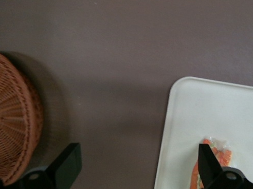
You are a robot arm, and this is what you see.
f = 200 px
**If we only count the gripper's forward direction, how far is the basket at (11,115) from the fingertips? (in cm)**
23.0

**State the lateral offset of the basket at (11,115) with respect to the gripper tips. (in cm)**
left: 27.8

